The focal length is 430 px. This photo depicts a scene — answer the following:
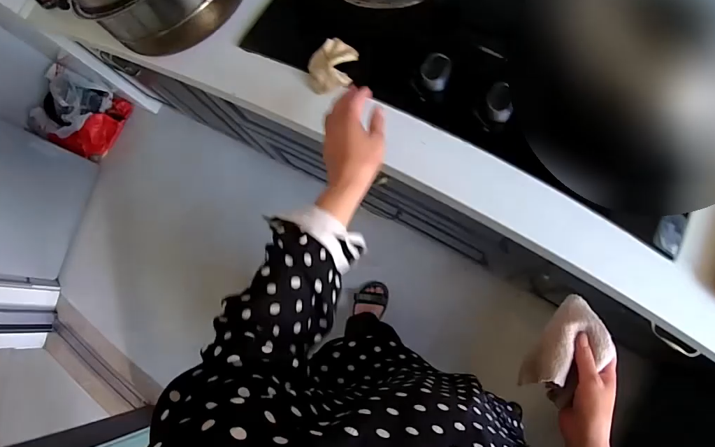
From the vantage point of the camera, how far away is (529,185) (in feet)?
1.785

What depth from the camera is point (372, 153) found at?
1.558 feet

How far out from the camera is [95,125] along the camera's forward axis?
5.219 ft

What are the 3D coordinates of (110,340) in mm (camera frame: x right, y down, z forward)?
(-1038, 455, 1524)

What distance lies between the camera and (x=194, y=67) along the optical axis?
2.287ft

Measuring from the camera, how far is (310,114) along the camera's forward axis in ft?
2.017

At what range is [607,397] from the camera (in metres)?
0.364

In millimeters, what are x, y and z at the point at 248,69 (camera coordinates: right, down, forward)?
(-179, -253, 654)

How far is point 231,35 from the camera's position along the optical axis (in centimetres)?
66.1

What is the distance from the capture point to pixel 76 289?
61.44 inches

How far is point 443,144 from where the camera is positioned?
562 millimetres
